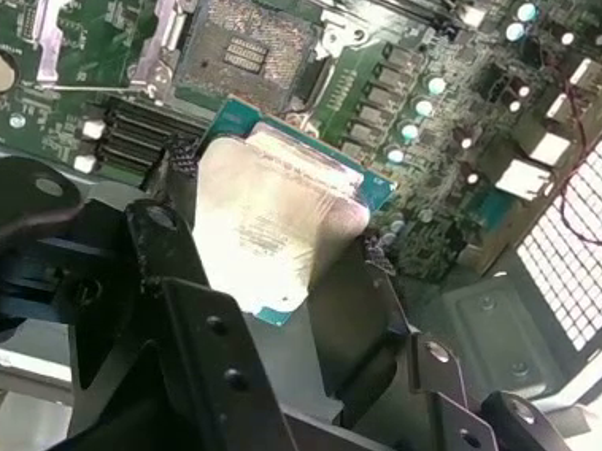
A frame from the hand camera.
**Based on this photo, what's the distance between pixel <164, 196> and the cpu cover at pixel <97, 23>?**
20.1 cm

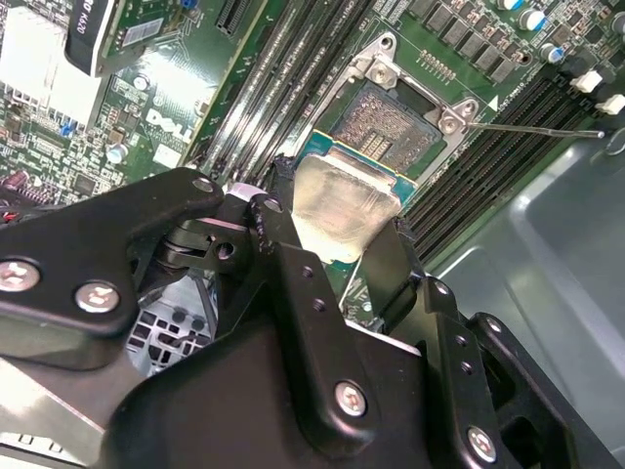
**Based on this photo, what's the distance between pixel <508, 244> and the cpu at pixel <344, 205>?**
12.9 cm

